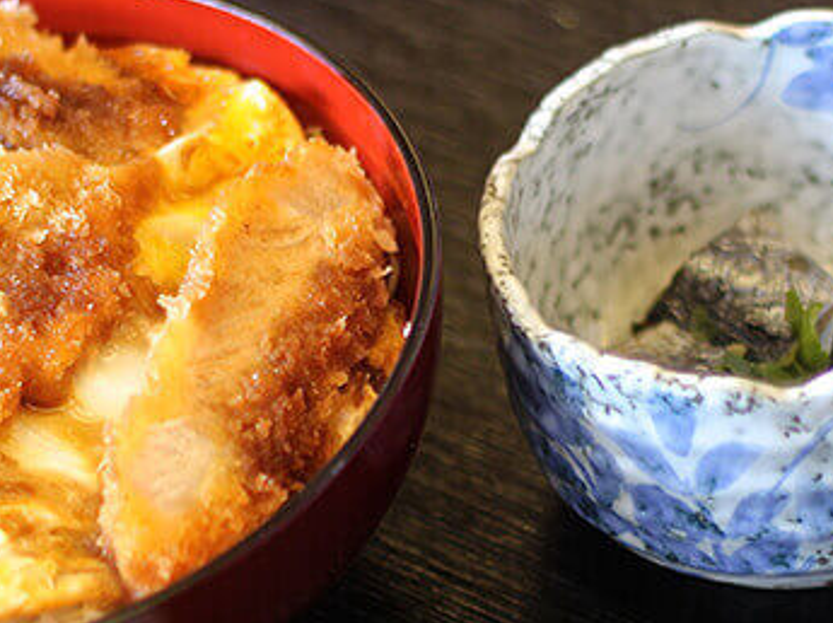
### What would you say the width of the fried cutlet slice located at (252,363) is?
About 31 mm

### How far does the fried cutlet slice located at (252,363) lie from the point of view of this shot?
About 468 mm

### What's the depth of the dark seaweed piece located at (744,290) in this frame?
About 520 mm

